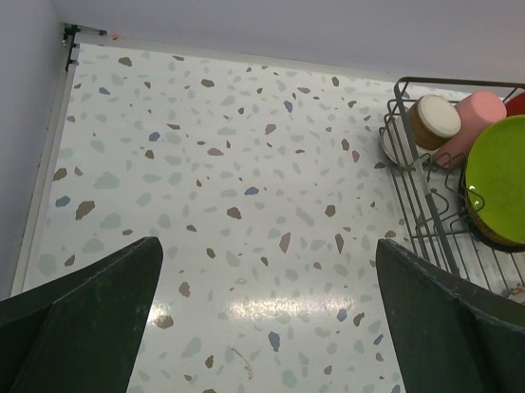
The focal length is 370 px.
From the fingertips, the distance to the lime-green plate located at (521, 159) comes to 41 centimeters.
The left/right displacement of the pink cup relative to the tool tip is 27 centimeters to the right.
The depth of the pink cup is 48 centimeters.
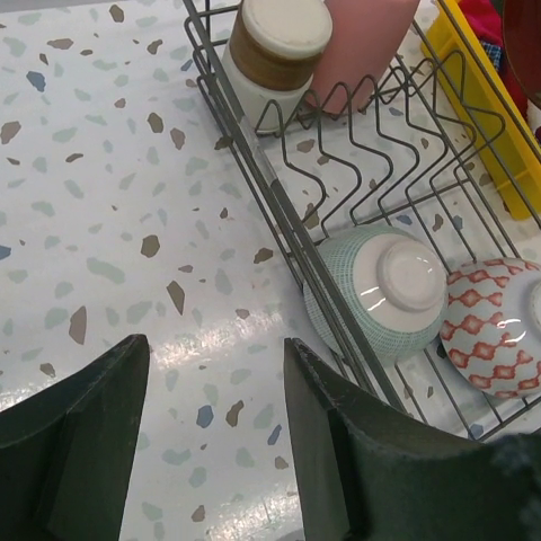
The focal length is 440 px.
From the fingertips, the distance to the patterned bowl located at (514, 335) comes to 26 centimeters.
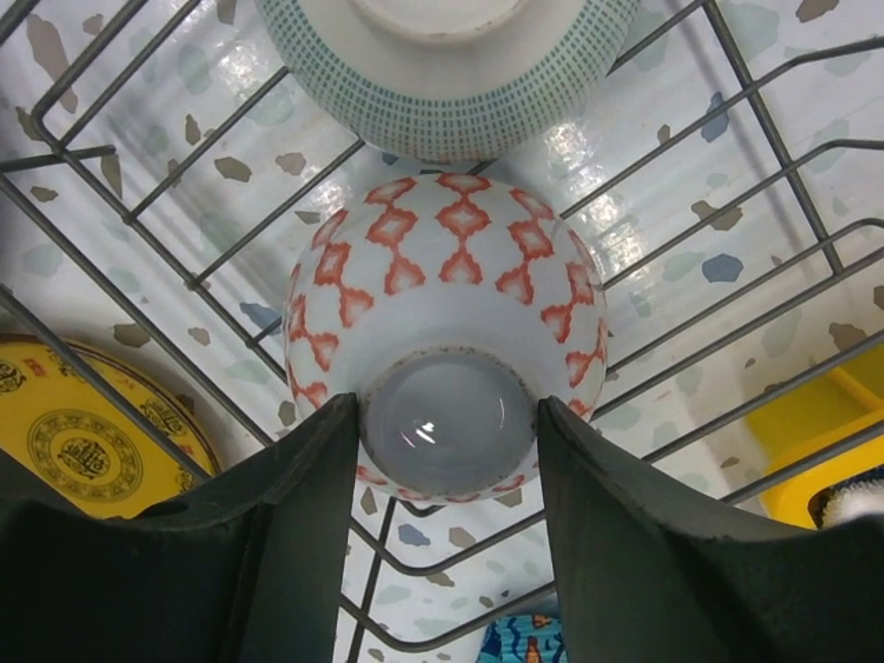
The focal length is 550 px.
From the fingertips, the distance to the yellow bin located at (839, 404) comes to 16 centimeters.
